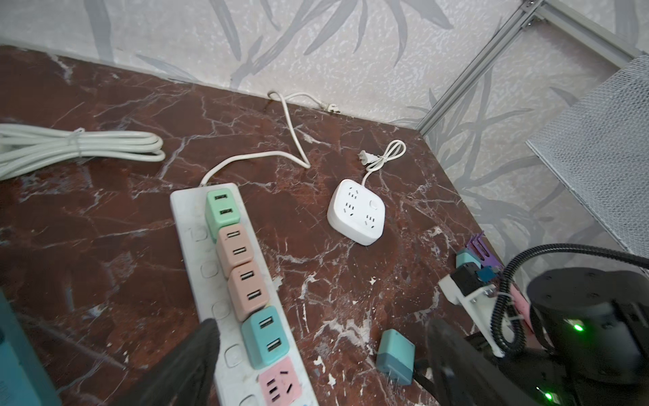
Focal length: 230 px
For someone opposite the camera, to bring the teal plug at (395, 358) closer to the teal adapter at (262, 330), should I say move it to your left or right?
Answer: right
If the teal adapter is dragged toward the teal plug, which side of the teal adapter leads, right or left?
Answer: right
